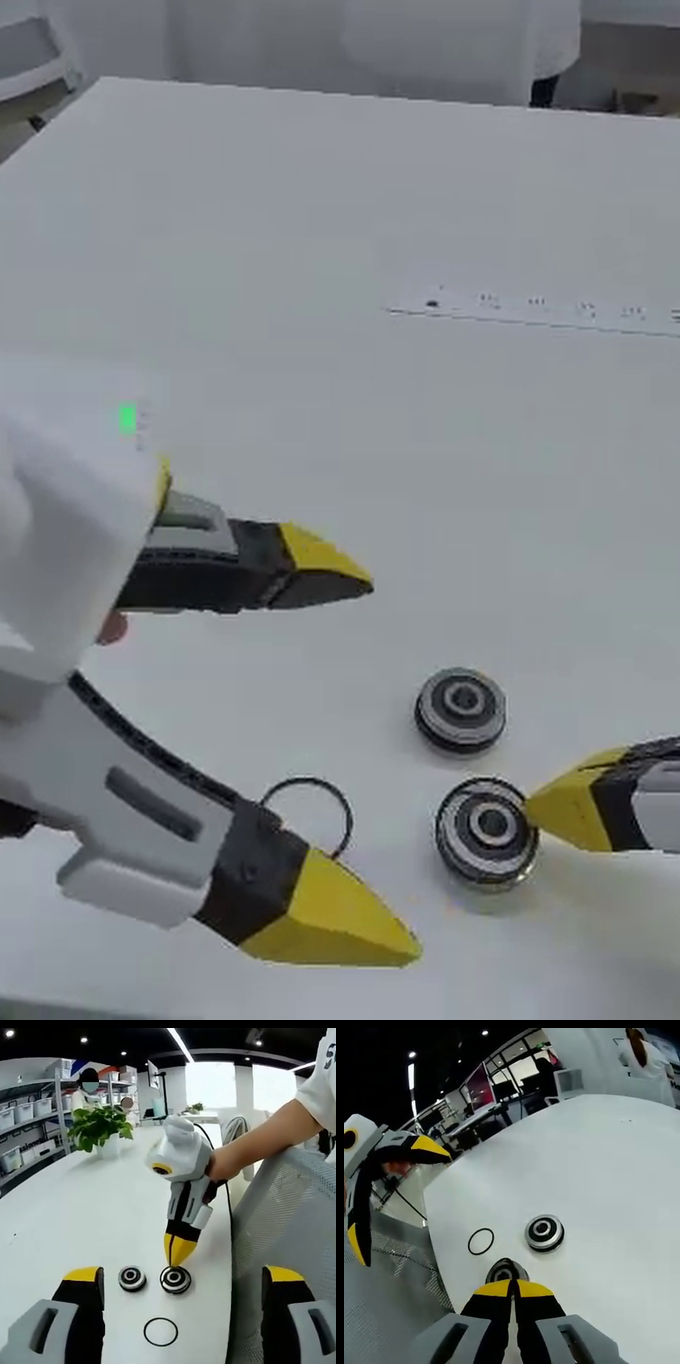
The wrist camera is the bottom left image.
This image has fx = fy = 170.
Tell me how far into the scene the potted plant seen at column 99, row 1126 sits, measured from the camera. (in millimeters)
734 mm
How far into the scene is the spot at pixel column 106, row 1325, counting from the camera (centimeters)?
16.8 cm
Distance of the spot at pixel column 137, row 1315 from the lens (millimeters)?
183 mm
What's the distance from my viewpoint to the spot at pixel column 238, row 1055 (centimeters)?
351.7 cm
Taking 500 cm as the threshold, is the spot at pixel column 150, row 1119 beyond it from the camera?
no
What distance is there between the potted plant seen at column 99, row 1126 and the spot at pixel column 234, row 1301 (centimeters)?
86.0 cm
